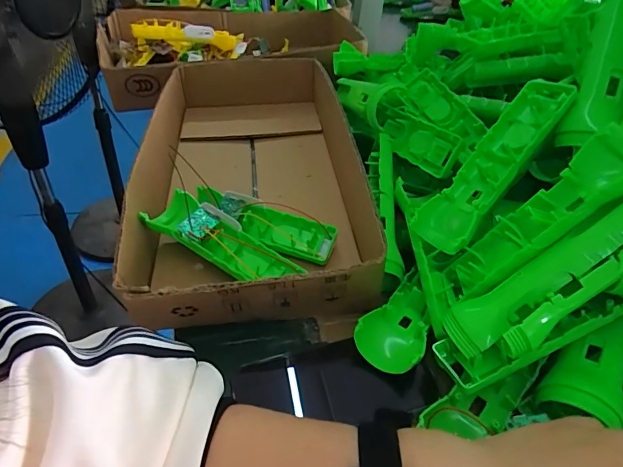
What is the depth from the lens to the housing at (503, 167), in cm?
34.5
